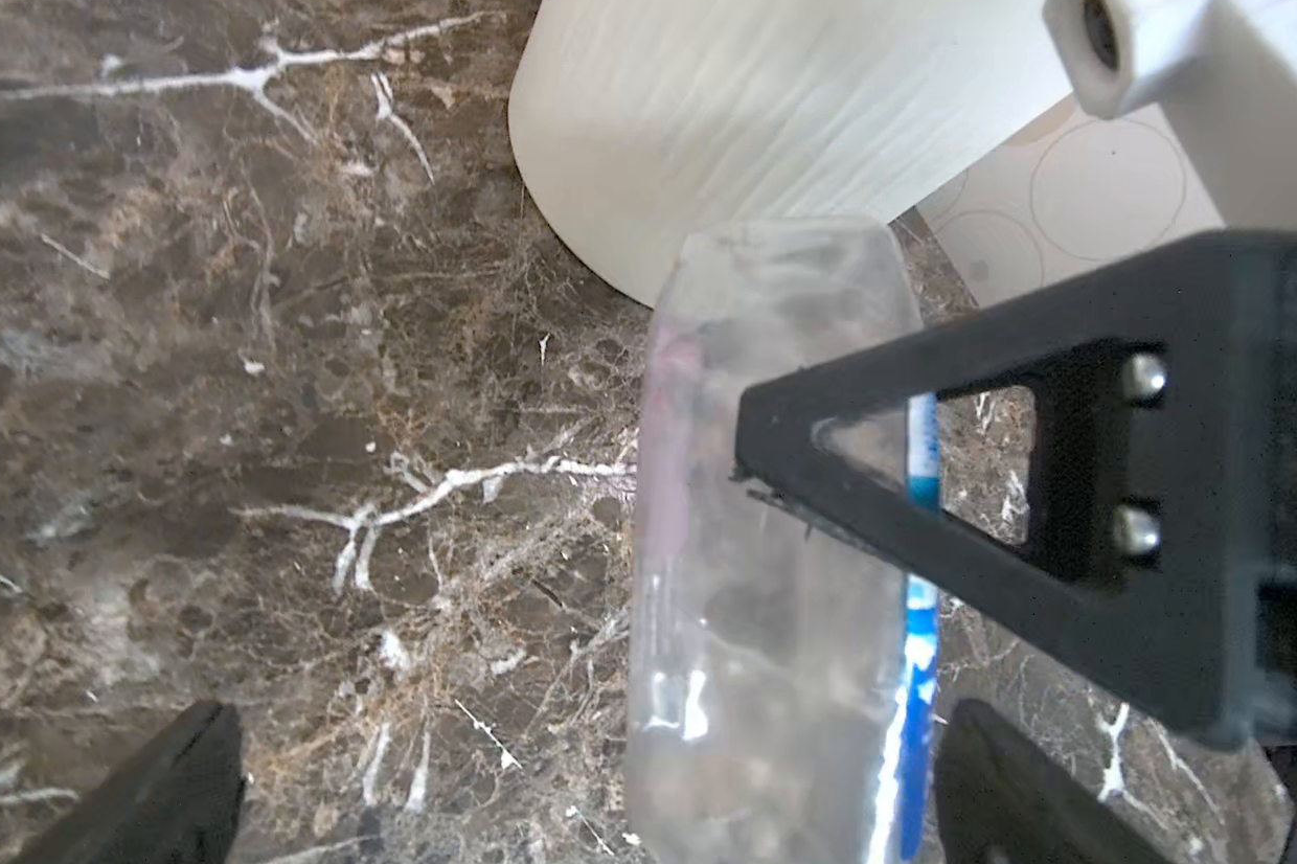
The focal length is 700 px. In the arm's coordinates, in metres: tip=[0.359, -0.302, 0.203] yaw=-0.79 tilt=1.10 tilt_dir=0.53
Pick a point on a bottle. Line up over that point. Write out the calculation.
Bottle: at (778, 635)
Going straight down, the gripper lands at: (329, 802)
Gap right in the picture ~ 0.049 m
Gap up in the picture ~ 0.021 m
Picture right, in the arm's axes = (cos(yaw), sin(yaw)) = (cos(-0.79), sin(-0.79)) = (0.704, -0.710)
Picture up, in the arm's axes = (-sin(yaw), cos(yaw)) = (0.710, 0.704)
Move = gap right * picture right + gap up * picture up = 0.049 * (0.704, -0.710) + 0.021 * (0.710, 0.704) = (0.049, -0.020) m
New position = tip + move = (0.359, -0.302) + (0.049, -0.020) = (0.408, -0.322) m
Distance to move = sqrt(0.049**2 + (-0.020)**2) = 0.053 m
Already lined up (within 0.02 m)? 0.053 >= 0.02, so no
